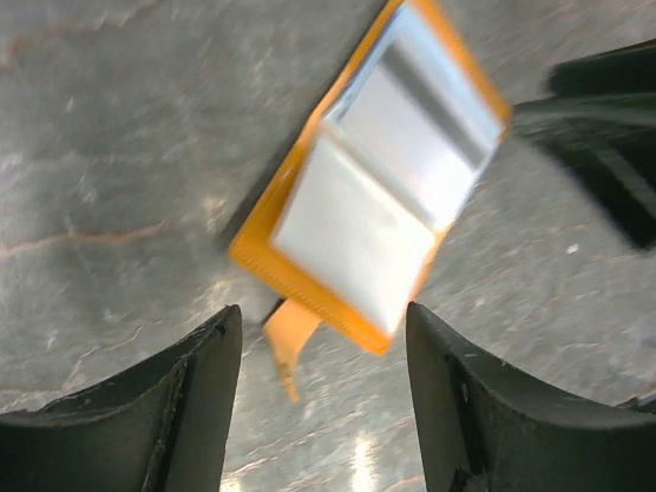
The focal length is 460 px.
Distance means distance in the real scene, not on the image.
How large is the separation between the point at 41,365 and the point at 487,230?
0.786 feet

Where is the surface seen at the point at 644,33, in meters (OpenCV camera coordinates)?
(0.232, -0.156, 0.339)

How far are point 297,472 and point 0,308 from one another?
0.516 feet

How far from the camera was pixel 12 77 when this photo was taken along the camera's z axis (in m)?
0.153

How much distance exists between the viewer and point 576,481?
52 millimetres

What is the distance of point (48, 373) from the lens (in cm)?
17.1

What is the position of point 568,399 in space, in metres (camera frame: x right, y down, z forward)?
(0.041, 0.026, 0.077)

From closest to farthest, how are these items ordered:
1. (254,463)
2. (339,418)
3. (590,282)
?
(254,463), (339,418), (590,282)

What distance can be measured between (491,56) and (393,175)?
99 mm

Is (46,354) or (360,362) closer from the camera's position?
(46,354)

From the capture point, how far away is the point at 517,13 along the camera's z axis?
0.880ft

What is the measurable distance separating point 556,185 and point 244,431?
251 millimetres

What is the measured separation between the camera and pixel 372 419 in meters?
0.257

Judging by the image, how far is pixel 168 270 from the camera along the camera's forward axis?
0.188 meters

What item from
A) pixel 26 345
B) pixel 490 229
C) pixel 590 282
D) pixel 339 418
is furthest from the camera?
pixel 590 282

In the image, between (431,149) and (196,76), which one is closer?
(196,76)

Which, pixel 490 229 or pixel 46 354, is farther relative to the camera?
pixel 490 229

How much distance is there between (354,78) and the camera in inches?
8.36

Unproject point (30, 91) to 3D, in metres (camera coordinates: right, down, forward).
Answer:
(-0.100, -0.052, 0.156)

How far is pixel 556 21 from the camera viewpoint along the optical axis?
287 mm

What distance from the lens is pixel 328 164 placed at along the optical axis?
0.693 feet

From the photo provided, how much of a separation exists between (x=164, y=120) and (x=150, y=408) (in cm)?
13.5

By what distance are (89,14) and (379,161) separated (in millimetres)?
132
